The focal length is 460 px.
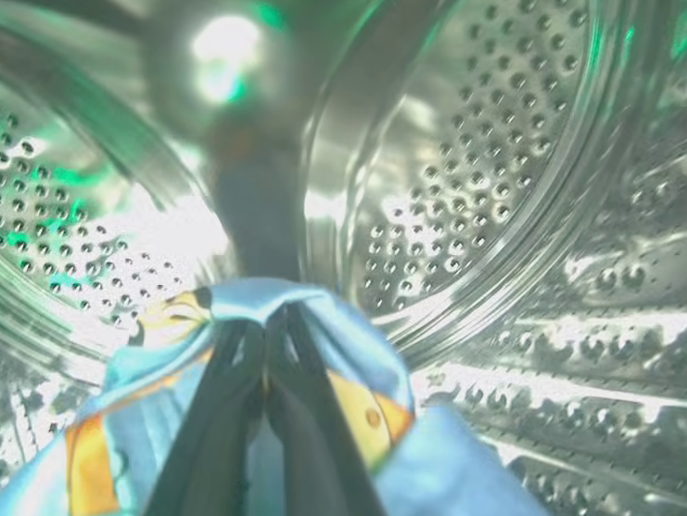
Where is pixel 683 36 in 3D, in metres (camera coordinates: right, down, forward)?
(0.173, -0.113, 0.244)

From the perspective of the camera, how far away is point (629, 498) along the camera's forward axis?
229 millimetres

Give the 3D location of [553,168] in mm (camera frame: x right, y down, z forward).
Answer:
(128, -55, 299)

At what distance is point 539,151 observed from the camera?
29.9 cm

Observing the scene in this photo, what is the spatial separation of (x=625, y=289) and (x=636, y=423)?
0.226 feet

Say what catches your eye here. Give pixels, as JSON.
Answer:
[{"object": "clothes", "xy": [464, 501]}, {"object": "steel drum", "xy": [500, 84]}]

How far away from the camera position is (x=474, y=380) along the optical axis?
1.041 ft

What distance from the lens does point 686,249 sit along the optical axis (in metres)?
0.244

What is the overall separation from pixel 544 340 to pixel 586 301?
0.109 ft

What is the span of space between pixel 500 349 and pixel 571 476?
82 mm

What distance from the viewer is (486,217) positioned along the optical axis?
315 mm

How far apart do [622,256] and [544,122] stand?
0.088 metres

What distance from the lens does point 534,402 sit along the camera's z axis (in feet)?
0.941

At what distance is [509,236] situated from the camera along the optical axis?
12.43 inches

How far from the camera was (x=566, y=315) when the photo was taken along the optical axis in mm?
293
